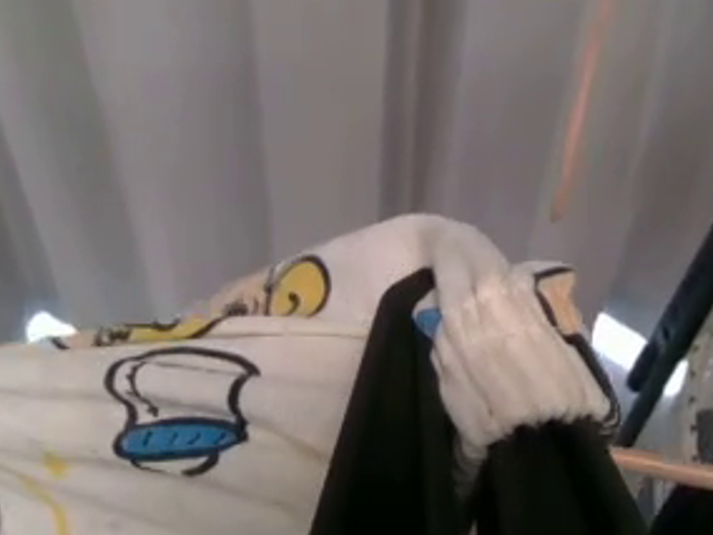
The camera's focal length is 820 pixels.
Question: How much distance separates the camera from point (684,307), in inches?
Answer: Somewhere near 30.3 inches.

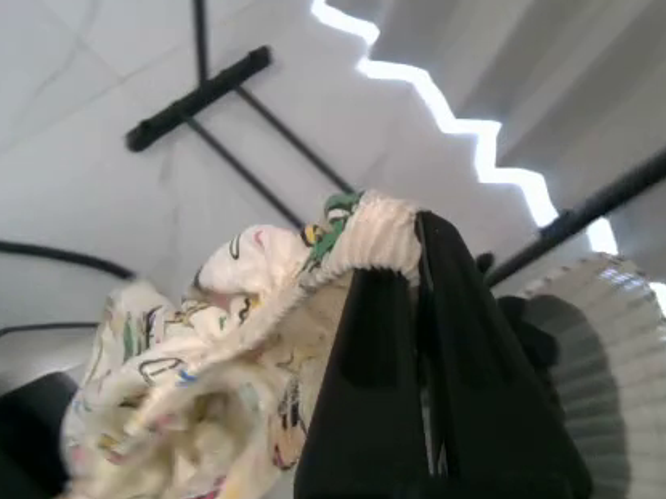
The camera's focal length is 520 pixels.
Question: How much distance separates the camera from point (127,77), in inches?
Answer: Somewhere near 46.1 inches.

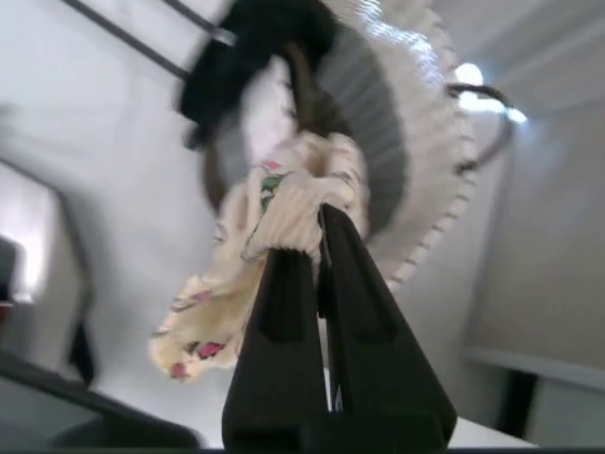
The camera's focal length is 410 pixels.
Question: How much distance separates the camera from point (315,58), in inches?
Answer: Somewhere near 20.9 inches.

